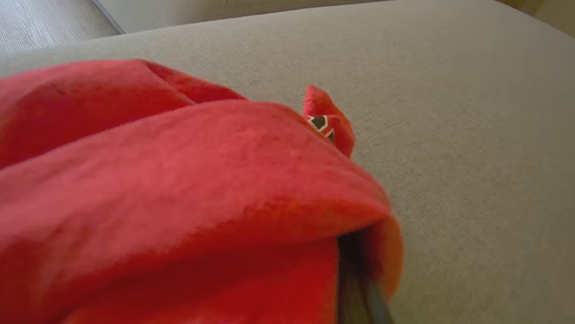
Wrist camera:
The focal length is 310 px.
[request] Work out how far the seat seen at (504, 153) is from the camera's viewpoint.
[reply] approx. 9 inches
[request] Work out how far the point at (339, 22) is from the camera's viewpoint.
[reply] approx. 13 inches
[request] Work out how far the point at (161, 15) is from the camera's viewpoint.
[reply] approx. 22 inches
[request] Work out how far the point at (428, 18) is from the camera's viewpoint.
[reply] approx. 15 inches
